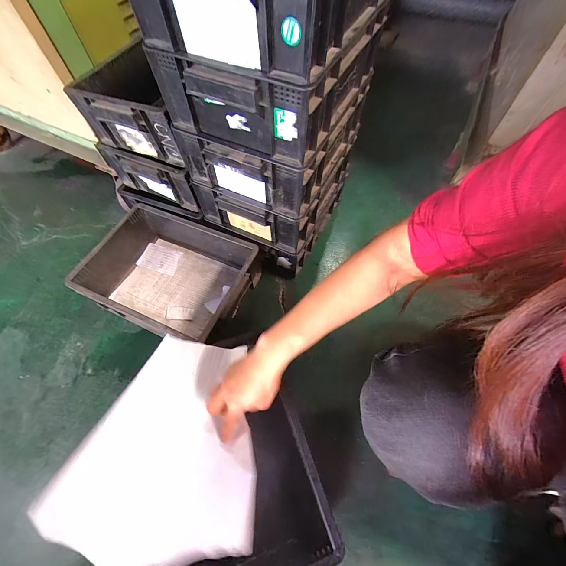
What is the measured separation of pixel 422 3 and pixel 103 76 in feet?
5.108

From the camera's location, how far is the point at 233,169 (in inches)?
17.81

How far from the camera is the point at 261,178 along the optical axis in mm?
443

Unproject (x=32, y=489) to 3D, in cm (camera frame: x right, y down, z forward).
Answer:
(-44.9, 36.9, 49.7)

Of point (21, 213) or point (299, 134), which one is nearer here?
point (299, 134)

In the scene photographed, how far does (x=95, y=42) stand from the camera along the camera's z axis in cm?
61.9

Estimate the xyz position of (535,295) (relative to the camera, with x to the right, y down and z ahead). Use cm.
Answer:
(16.4, 0.8, 18.1)

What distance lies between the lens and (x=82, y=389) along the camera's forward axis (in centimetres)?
58.2

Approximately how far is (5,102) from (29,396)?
68.5cm

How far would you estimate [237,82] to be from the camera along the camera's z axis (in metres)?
0.338

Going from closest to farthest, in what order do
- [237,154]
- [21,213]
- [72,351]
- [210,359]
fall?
[237,154] → [210,359] → [72,351] → [21,213]

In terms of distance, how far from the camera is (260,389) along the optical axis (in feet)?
1.186

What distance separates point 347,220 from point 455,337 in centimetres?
58.6

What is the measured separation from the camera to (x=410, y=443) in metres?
0.217

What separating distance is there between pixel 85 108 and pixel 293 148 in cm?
44.6

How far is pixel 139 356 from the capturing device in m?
0.610

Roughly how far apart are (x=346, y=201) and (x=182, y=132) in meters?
0.497

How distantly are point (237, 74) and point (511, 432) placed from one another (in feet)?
1.444

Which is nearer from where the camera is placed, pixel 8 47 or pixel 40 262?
pixel 8 47

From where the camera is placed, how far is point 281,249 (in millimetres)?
598

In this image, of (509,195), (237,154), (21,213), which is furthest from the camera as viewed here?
(21,213)

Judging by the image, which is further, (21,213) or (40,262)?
(21,213)

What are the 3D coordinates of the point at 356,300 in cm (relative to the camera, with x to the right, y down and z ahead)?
(9.2, 2.2, 35.0)
